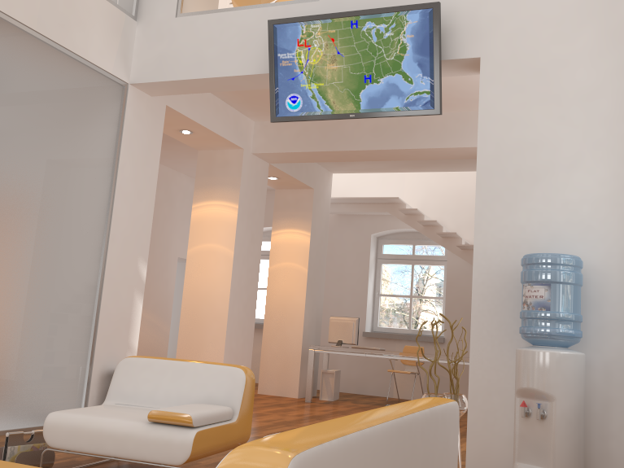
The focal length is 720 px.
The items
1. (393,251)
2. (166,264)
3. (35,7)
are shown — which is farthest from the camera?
(393,251)

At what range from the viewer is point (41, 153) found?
5557mm

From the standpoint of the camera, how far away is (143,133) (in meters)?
6.72

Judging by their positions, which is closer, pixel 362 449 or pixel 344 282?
pixel 362 449

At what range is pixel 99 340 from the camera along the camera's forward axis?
6.22 m

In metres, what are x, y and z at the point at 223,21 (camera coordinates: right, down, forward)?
(-0.77, -1.85, 6.22)

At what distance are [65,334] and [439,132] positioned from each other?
4391mm

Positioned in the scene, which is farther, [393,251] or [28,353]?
[393,251]

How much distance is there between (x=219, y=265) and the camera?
27.7 feet

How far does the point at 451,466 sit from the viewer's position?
2.99 m

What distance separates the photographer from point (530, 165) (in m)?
5.03

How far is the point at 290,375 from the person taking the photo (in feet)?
33.7

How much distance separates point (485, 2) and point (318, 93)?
1425 mm

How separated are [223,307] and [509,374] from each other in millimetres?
4173

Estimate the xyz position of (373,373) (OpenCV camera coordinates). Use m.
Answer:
(1.00, 2.25, 11.79)

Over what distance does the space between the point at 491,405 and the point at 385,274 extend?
929 cm

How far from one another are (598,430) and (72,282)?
4.08m

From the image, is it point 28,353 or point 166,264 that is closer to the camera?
point 28,353

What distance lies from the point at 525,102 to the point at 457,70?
69 cm

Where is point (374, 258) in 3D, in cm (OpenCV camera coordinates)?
(107, 41, 1237)

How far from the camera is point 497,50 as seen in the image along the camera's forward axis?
525 cm

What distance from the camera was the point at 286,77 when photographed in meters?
5.71

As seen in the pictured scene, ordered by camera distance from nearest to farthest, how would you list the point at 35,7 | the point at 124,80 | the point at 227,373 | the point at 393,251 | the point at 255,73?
1. the point at 227,373
2. the point at 35,7
3. the point at 255,73
4. the point at 124,80
5. the point at 393,251
